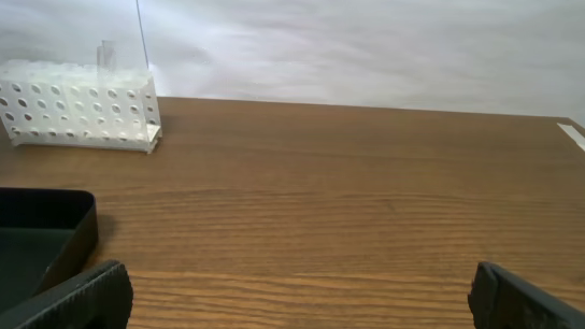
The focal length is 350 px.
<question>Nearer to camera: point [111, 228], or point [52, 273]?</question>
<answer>Looks like point [52, 273].</answer>
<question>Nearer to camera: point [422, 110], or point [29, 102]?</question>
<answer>Looks like point [29, 102].</answer>
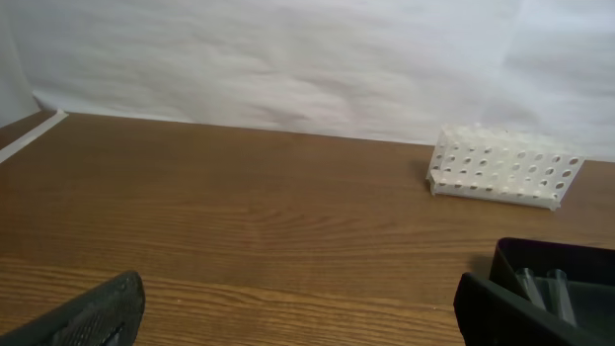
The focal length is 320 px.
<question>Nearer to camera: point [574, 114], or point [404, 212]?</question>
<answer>Looks like point [404, 212].</answer>
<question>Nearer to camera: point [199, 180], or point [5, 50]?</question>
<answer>Looks like point [199, 180].</answer>
